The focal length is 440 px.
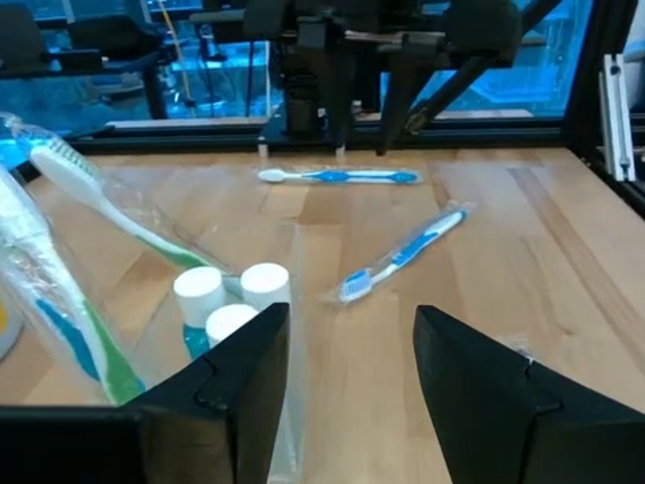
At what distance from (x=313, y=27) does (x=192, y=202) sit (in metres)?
0.261

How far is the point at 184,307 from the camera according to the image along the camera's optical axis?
0.649 feet

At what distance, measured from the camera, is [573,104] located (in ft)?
1.836

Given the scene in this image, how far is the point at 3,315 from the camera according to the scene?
299 mm

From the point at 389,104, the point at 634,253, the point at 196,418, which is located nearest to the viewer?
the point at 196,418

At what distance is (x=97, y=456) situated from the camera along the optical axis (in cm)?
3.5

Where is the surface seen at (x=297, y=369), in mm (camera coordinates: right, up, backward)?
(-16, -82, -278)

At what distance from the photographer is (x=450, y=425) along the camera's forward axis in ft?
0.277

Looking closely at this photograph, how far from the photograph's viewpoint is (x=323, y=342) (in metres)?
0.297

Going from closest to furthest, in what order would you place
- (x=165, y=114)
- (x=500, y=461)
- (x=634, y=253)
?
1. (x=500, y=461)
2. (x=634, y=253)
3. (x=165, y=114)

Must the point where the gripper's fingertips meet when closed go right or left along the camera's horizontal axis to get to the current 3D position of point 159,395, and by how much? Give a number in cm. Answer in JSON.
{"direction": "left", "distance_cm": 3.0}

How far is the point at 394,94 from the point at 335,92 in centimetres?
4.7

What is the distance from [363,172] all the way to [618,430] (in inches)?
19.16

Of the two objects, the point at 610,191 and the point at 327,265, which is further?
the point at 610,191

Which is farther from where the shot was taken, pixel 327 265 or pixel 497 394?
pixel 327 265

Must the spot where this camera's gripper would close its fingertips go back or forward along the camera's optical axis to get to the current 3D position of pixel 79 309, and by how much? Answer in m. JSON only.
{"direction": "forward", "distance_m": 0.036}

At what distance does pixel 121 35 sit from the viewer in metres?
1.888

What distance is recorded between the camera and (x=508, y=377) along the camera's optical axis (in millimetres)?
69

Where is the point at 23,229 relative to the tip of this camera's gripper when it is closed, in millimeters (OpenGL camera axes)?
(-106, 24, -30)

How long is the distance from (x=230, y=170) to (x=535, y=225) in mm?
367

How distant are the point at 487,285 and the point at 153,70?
2.156m

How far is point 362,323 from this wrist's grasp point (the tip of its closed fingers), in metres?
0.205

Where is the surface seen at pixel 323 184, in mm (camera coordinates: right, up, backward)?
(0, 67, -517)

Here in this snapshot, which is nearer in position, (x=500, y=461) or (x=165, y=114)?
(x=500, y=461)

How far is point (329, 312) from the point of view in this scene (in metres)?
0.322

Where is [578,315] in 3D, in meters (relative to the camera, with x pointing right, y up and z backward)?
(0.180, -0.051, -0.308)

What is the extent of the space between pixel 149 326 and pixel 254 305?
0.519 ft
